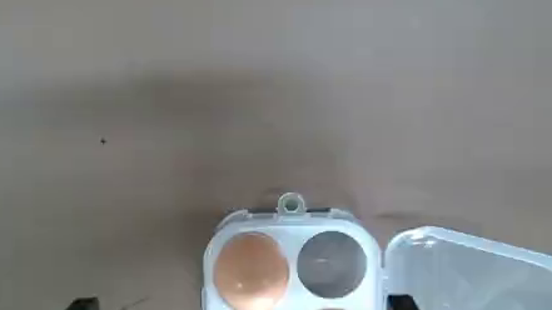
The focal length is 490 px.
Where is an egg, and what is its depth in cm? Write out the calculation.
Location: (252, 273)
Edges: (213, 273), (288, 273)
Span in pixels = 288 - 213 = 75 px
Real span ≈ 4.1 cm
Depth = focal length × real span / span in pixels = 490 × 4.1 / 75 = 26.8 cm
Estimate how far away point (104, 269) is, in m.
0.308
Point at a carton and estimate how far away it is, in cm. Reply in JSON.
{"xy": [293, 300], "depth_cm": 28.4}
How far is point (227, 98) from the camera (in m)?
0.297
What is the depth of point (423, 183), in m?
0.306
